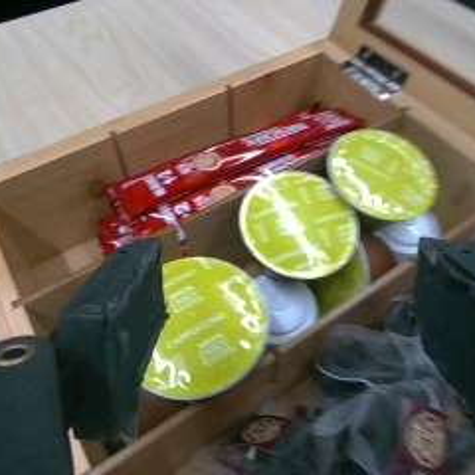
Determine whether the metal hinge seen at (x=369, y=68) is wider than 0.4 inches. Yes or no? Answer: Yes.
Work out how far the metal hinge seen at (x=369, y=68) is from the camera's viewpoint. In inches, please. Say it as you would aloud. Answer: Ten inches.
